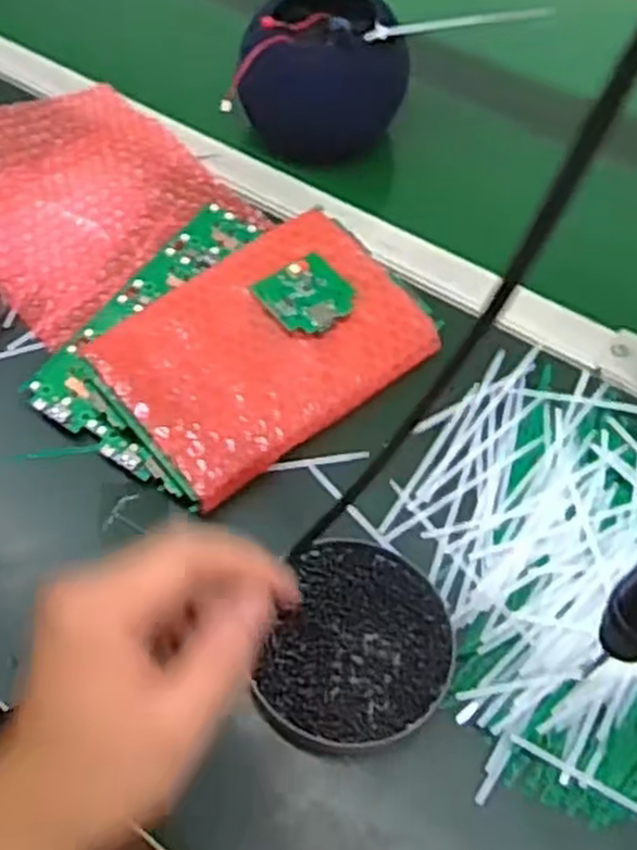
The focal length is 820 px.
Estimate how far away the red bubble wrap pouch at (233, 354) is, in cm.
54.6
